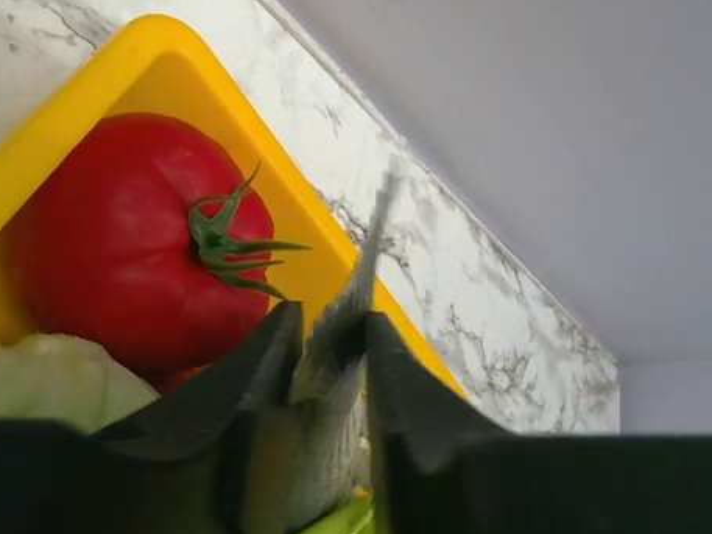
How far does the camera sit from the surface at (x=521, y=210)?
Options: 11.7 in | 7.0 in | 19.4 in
19.4 in
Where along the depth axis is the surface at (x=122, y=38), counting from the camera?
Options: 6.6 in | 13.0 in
6.6 in
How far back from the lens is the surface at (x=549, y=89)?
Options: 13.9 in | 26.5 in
13.9 in
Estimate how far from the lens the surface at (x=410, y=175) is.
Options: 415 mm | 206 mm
415 mm
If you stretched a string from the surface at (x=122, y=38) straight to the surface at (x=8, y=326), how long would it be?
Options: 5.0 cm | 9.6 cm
9.6 cm
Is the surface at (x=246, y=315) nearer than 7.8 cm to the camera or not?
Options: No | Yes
No
